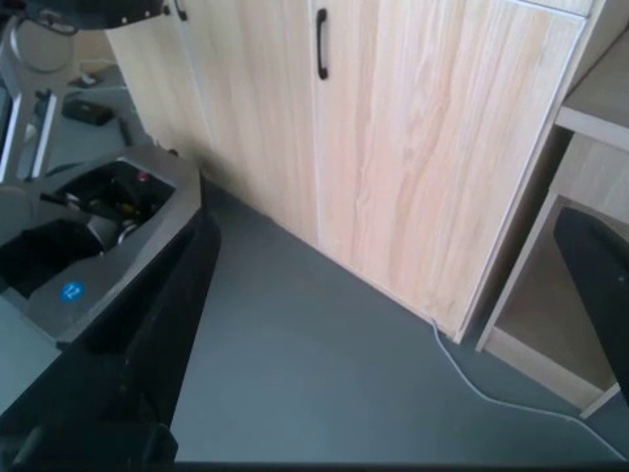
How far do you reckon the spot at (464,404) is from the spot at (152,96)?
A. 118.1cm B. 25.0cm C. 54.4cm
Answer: A.
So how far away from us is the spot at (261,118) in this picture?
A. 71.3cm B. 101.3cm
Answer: B.
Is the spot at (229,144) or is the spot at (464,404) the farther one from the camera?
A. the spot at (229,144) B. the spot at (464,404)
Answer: A.
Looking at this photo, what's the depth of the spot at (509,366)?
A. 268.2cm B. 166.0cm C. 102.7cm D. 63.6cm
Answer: C.
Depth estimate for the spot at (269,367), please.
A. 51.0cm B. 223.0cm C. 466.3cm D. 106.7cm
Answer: D.
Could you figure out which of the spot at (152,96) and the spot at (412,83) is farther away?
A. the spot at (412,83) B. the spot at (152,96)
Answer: B.
